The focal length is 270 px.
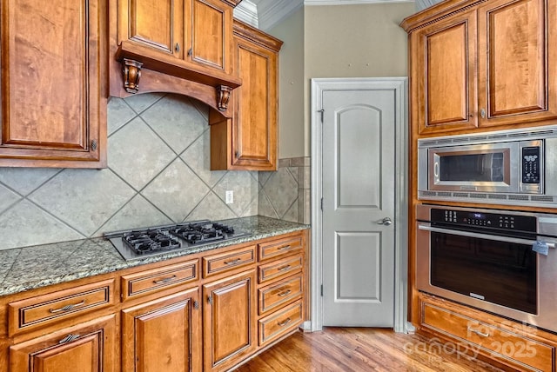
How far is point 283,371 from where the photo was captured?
185 cm

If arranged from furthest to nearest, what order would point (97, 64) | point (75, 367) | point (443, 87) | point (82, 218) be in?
point (443, 87)
point (82, 218)
point (97, 64)
point (75, 367)

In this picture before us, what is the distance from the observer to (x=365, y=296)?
2.33 metres

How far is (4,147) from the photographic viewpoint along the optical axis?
1.21m

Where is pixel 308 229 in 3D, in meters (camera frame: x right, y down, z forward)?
(0.25, 0.37, 2.31)

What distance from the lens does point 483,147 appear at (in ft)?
6.06

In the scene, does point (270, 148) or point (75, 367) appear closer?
point (75, 367)

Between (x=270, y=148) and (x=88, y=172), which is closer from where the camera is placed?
(x=88, y=172)

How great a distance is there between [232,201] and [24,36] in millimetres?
1717

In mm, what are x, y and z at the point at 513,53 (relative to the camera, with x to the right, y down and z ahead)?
(1500, -849, 1741)

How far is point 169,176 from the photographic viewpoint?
2.12 meters

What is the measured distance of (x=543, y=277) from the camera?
164 cm

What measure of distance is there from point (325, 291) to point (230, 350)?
95cm

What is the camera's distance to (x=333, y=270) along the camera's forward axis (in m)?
2.35

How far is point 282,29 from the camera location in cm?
253

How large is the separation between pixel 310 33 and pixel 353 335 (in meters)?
2.57

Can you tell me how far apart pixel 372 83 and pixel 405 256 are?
148 cm

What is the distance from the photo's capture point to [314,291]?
2.34 m

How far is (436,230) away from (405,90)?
115 centimetres

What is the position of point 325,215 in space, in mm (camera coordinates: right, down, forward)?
(399, 257, 2334)

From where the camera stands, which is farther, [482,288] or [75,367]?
[482,288]

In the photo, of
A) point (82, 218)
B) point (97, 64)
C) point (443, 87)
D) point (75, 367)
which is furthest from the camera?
point (443, 87)

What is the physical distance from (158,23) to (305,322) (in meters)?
2.45
